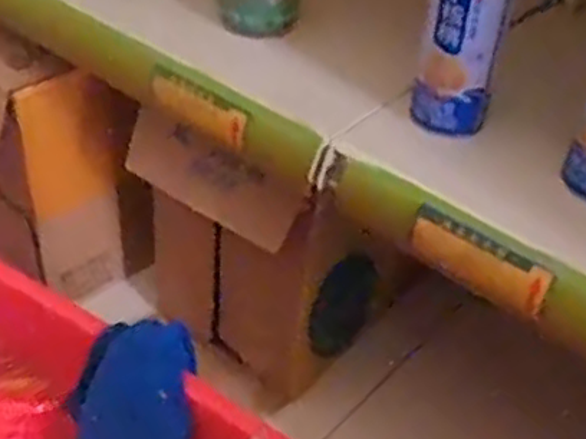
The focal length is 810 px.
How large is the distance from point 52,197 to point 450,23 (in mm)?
488

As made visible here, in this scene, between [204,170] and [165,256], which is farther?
[165,256]

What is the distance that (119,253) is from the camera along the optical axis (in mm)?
956

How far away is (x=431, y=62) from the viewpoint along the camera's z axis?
1.740ft

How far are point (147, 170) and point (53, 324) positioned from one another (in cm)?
16.1

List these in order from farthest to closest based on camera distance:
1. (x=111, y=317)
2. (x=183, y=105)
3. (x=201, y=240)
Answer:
(x=111, y=317) > (x=201, y=240) > (x=183, y=105)

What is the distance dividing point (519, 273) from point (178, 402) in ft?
1.006

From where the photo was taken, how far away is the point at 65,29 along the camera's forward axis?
0.669m

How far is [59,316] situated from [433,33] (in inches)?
15.80

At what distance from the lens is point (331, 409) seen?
874mm

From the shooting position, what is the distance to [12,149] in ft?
2.538

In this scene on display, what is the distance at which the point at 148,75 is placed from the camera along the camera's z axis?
62.1cm

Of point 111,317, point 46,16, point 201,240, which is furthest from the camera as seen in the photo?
point 111,317

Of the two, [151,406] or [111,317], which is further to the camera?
[111,317]

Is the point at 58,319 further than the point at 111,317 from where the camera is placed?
No

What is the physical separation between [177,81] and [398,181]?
7.86 inches

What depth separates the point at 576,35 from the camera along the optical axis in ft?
2.518

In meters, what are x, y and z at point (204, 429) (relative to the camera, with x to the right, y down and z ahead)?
(-0.069, 0.165, 0.633)

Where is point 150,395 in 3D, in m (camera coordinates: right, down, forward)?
(-0.114, 0.141, 0.652)

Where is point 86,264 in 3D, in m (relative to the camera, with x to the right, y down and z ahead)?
(-0.232, 0.052, 0.927)

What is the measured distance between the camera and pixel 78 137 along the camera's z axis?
2.694ft

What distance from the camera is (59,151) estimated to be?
0.813m

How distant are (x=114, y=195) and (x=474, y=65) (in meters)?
0.512
